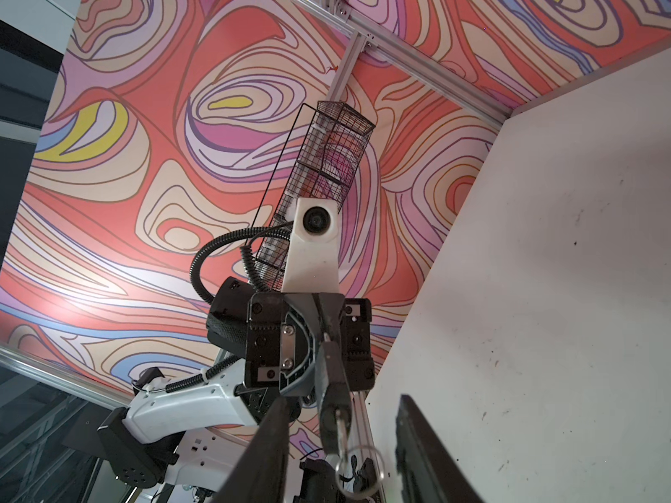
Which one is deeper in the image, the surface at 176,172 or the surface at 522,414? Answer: the surface at 176,172
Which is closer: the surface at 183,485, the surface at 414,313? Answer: the surface at 183,485
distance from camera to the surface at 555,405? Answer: 28 cm
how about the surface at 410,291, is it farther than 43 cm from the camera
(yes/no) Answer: yes
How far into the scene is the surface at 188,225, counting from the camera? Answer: 69 cm
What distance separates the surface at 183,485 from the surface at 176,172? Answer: 58 cm
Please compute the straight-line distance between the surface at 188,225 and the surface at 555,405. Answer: 74 cm
